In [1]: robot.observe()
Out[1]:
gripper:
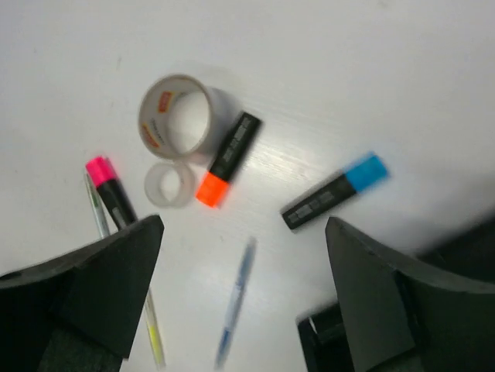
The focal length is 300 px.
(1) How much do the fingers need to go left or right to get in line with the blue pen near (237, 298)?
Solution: 12 mm to the left
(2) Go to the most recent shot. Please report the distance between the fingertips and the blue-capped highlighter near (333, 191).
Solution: 156 mm
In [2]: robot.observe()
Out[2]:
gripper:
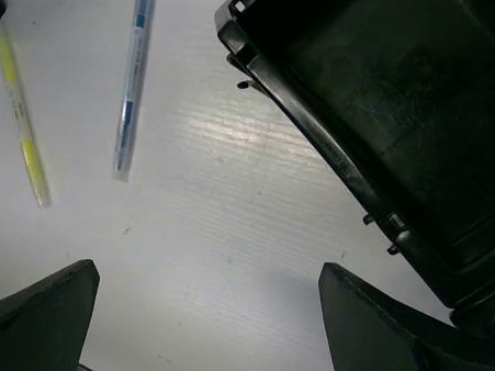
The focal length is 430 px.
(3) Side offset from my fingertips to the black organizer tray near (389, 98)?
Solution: 92 mm to the right
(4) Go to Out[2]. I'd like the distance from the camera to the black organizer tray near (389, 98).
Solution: 223 mm
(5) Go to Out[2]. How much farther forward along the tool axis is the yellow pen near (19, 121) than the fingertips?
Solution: 190 mm
